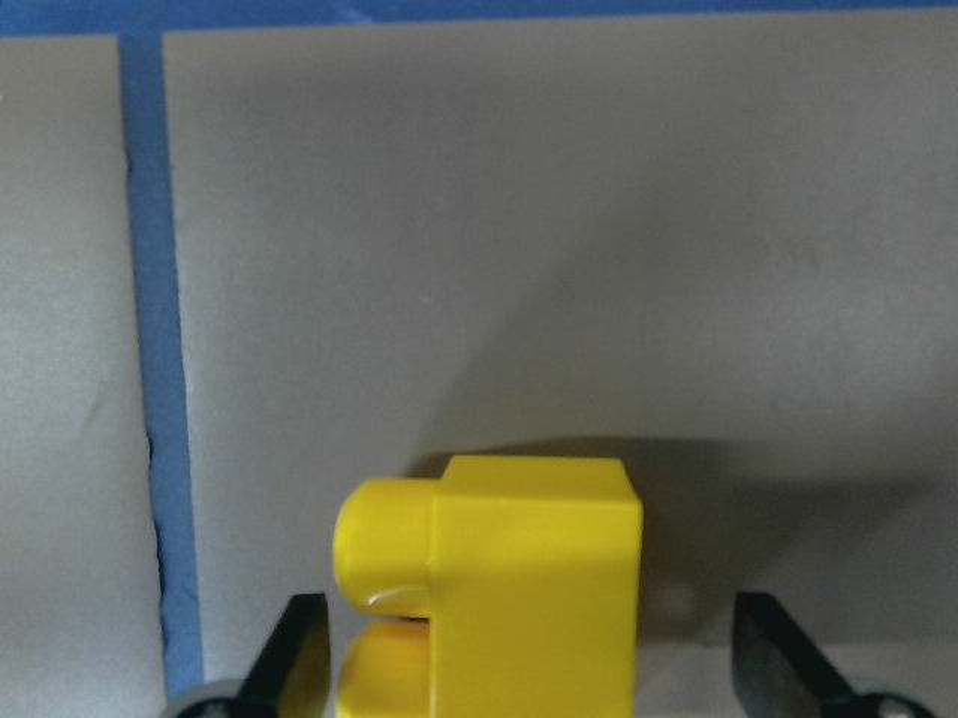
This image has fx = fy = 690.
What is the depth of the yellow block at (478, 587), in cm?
13.4
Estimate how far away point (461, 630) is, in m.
0.127
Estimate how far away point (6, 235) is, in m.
0.163
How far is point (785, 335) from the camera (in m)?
0.151
